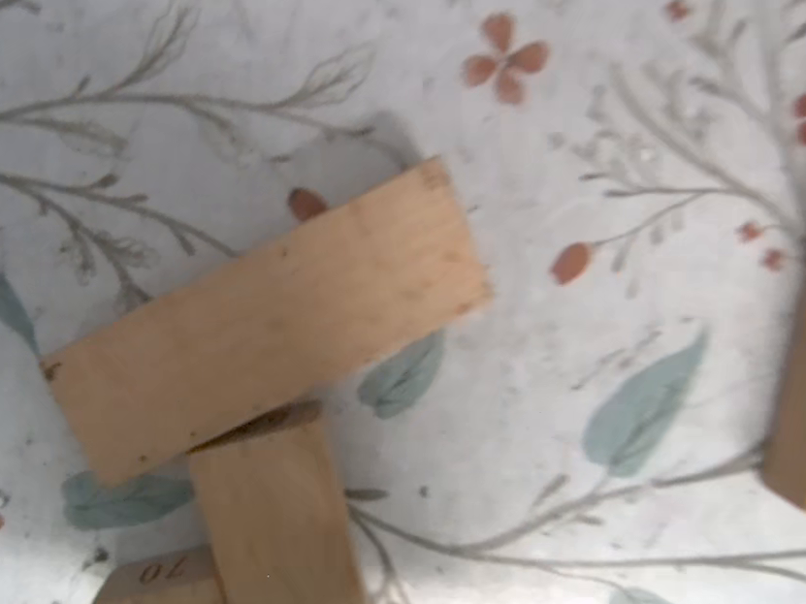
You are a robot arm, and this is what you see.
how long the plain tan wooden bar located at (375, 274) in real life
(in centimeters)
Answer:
7.4cm
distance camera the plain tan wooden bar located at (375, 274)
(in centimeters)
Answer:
10.7cm
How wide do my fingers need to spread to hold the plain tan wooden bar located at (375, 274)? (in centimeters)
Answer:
2.4cm
